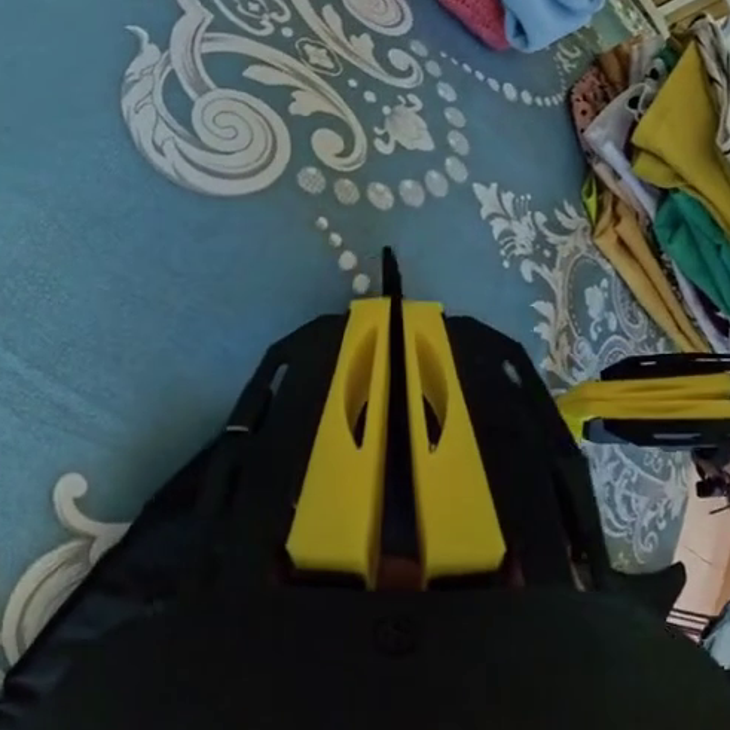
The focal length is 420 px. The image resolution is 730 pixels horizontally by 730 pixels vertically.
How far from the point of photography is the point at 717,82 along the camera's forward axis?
201 mm

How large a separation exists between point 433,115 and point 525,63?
0.152 m

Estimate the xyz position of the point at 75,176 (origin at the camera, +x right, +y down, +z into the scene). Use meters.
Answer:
(-0.118, -0.071, 0.133)

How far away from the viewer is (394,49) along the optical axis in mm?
211

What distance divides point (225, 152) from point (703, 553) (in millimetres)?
2932

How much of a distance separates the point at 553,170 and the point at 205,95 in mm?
256

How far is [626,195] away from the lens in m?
0.280

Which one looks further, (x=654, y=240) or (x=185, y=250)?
(x=654, y=240)

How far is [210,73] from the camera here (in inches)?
6.22

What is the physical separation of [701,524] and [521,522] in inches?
105.81

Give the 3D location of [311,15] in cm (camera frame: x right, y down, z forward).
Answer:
(-3.5, -19.6, 18.3)

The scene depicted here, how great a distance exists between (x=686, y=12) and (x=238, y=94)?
3.162 ft

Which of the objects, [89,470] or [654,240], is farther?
[654,240]

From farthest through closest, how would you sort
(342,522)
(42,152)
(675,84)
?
1. (675,84)
2. (42,152)
3. (342,522)

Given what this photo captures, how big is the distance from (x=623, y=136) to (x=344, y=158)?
24.2 cm

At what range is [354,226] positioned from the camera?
19.4 cm

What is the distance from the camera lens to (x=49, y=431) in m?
0.130

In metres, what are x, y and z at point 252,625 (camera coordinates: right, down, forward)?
(-0.017, 0.037, 0.053)

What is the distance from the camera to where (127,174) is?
0.471 feet

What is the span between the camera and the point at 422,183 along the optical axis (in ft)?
0.708

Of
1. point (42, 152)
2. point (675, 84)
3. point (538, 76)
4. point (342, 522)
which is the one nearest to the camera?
point (342, 522)

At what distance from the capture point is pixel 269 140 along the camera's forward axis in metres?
0.174

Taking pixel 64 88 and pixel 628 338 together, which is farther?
pixel 628 338
